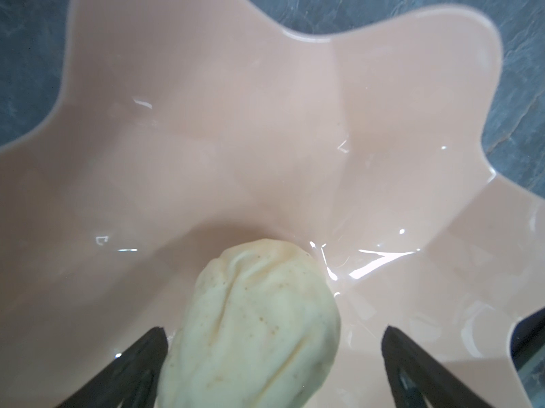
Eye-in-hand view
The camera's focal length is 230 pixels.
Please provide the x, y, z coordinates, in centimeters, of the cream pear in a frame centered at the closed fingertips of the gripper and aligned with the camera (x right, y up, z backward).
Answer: -0.6, 1.8, 2.2
